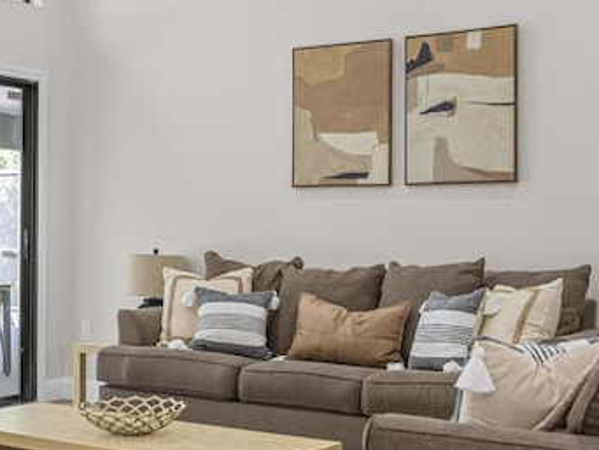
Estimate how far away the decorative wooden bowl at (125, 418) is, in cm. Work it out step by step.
Opposite edges: (78, 408), (185, 408)
Physical size ≈ 37.9 cm
Apparent size = 185 − 78 = 107 px
Focal length ≈ 1010 px
Depth = focal length × physical size / apparent size = 1010 × 37.9 / 107 = 357.7 cm
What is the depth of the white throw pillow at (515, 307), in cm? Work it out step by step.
Opposite edges: (477, 318), (561, 309)
Physical size ≈ 36.8 cm
Apparent size = √((561 − 477)² + (318 − 309)²) = 84 px
Depth = focal length × physical size / apparent size = 1010 × 36.8 / 84 = 442.5 cm
